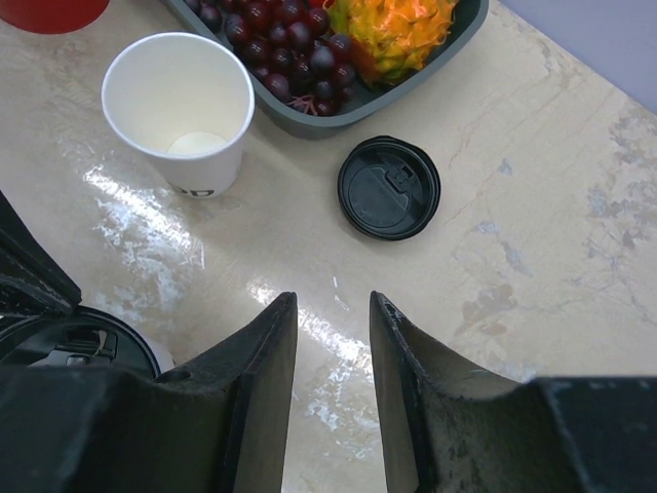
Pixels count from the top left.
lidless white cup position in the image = (180, 108)
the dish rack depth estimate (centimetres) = not in this picture
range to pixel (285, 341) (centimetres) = 11.2
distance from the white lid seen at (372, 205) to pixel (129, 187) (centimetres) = no white lid visible
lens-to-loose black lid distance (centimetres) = 36.4
